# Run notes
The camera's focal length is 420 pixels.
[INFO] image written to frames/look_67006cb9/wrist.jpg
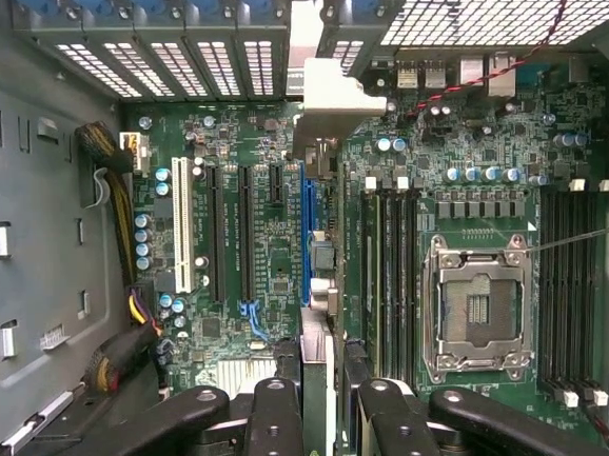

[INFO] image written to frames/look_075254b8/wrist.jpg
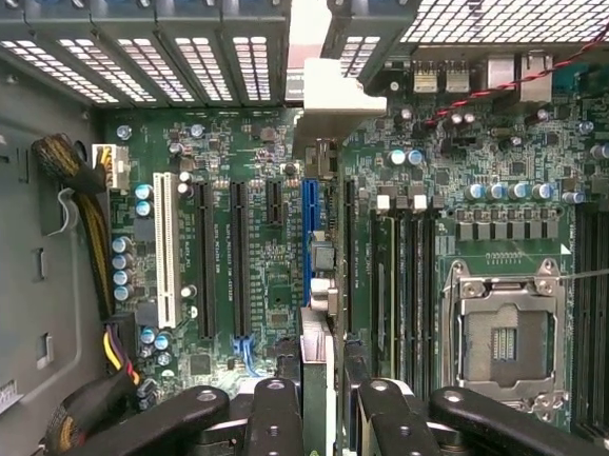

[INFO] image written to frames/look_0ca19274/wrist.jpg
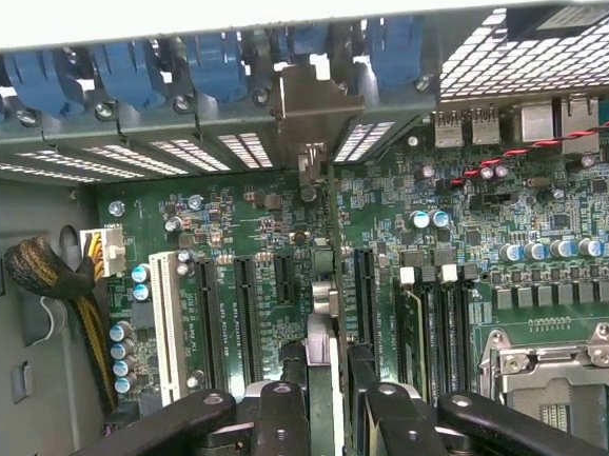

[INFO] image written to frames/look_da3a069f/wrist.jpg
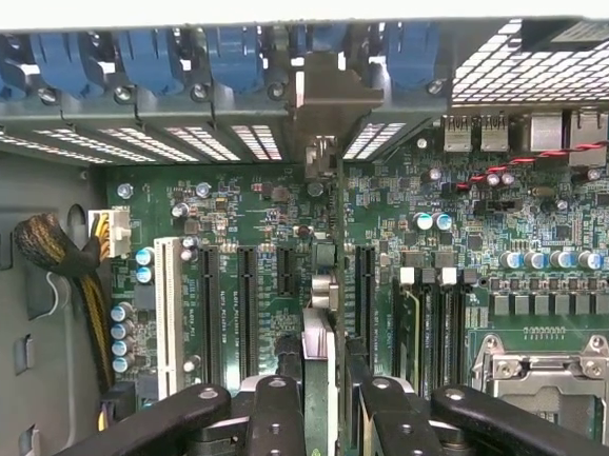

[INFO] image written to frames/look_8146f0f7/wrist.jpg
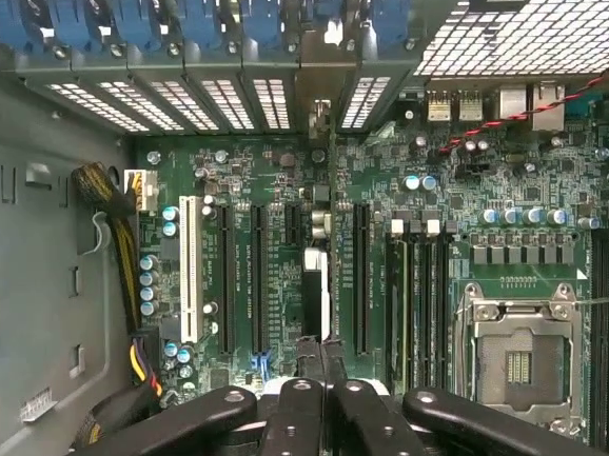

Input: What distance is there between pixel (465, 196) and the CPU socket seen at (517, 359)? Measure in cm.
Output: 10.3
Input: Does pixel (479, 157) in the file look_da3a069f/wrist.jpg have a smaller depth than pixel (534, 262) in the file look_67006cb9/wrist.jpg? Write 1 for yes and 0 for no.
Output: 1
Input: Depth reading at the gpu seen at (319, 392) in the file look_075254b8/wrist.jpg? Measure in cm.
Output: 12.3
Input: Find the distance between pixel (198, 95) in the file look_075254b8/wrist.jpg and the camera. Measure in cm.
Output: 21.5
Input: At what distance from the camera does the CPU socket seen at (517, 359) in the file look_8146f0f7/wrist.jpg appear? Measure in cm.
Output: 24.9
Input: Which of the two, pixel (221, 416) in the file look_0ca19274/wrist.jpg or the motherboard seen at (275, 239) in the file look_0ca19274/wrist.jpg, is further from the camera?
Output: motherboard seen at (275, 239) in the file look_0ca19274/wrist.jpg
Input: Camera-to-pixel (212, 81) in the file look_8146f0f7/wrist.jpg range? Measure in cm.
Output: 16.0
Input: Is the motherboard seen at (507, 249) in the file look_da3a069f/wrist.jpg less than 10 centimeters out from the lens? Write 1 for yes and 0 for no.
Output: 0
